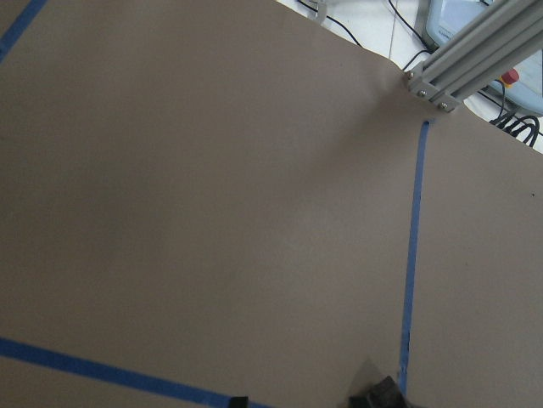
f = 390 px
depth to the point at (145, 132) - 32.4 cm
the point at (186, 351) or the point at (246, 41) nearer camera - The point at (186, 351)
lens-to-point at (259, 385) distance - 29.5 cm
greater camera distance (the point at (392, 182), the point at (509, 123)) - The point at (509, 123)
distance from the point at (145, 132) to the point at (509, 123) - 60.9 cm
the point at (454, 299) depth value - 40.0 cm
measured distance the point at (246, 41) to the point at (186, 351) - 29.6 cm
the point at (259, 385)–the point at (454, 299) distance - 22.5 cm
